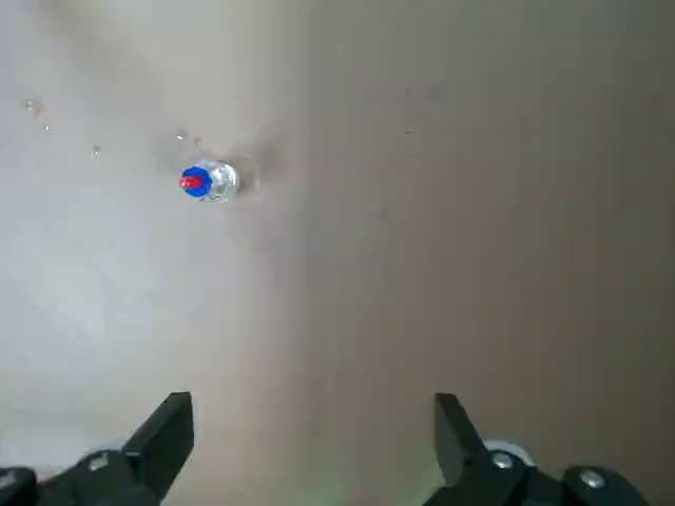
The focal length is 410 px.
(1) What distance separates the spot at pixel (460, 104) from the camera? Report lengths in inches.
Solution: It's 22.2 inches away.
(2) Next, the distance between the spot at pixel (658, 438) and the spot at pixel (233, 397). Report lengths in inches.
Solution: It comes to 26.6 inches.
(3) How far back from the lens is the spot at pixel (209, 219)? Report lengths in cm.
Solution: 59.3 centimetres from the camera.
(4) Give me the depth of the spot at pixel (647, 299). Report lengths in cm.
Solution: The depth is 61.0 centimetres.
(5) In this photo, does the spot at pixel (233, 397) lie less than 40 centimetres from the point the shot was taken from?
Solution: nope
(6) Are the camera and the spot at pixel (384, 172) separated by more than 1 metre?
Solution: nope
